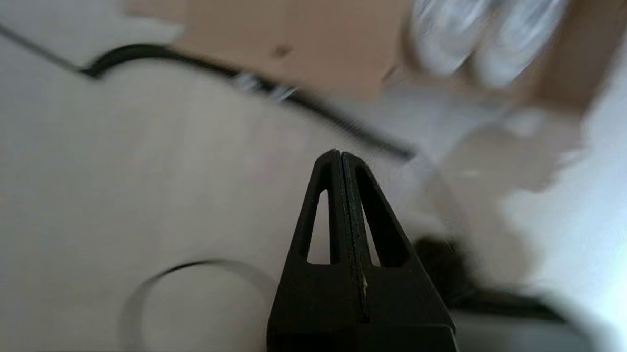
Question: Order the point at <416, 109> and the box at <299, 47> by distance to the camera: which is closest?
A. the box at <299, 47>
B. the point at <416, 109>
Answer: A. the box at <299, 47>

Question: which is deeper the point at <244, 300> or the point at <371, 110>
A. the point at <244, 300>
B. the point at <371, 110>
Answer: A. the point at <244, 300>

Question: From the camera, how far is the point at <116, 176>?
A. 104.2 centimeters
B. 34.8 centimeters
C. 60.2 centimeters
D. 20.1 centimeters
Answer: C. 60.2 centimeters

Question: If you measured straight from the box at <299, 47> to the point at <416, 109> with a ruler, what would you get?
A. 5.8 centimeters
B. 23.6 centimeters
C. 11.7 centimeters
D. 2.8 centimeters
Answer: B. 23.6 centimeters

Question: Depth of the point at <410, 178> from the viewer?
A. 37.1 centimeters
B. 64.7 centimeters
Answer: B. 64.7 centimeters

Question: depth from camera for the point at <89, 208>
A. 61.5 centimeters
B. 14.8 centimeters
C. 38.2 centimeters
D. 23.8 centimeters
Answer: A. 61.5 centimeters

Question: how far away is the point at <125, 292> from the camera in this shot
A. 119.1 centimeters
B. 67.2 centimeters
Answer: B. 67.2 centimeters

